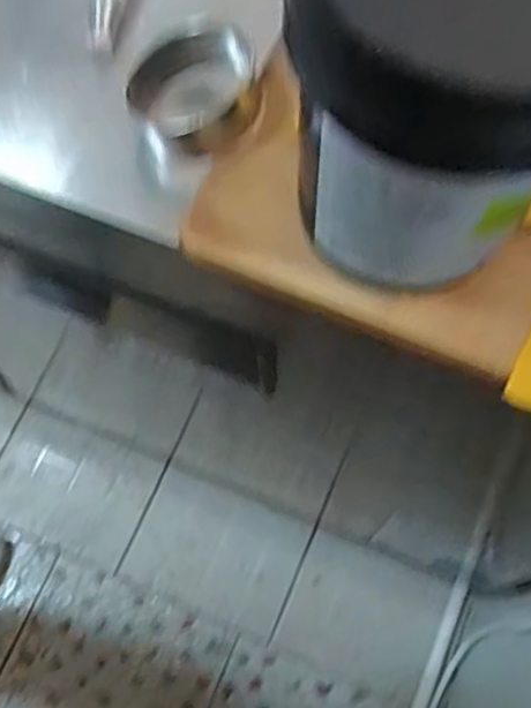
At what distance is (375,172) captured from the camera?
31.6 cm

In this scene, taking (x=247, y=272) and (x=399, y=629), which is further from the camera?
(x=399, y=629)

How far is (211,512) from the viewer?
3.622ft

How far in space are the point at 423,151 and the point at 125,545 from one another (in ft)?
3.046

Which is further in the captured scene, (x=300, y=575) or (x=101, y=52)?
(x=300, y=575)

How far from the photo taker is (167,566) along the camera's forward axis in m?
1.091

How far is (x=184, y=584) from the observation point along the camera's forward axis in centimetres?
108.4

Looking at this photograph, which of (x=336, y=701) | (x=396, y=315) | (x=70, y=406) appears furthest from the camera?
(x=70, y=406)

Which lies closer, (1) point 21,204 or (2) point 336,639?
(1) point 21,204

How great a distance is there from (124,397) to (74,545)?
0.238 meters

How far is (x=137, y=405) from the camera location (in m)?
1.137

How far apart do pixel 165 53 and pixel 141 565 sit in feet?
2.682

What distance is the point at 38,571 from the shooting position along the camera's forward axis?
1086 mm

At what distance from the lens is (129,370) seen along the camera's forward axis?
1131 millimetres

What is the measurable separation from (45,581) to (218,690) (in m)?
0.302

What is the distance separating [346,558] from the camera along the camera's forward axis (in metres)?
1.090

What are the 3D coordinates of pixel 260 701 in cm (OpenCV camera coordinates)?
(-0.8, 49.8, 103.4)

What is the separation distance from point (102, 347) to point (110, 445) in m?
0.150

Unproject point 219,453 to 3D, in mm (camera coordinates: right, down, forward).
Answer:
(-70, 151, 1119)

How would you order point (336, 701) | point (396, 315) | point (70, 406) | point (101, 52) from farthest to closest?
point (70, 406) > point (336, 701) > point (101, 52) > point (396, 315)

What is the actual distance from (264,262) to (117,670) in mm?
844

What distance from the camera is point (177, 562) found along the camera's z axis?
1.093 m

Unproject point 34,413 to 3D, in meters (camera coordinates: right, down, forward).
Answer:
(-0.356, 0.092, 1.133)
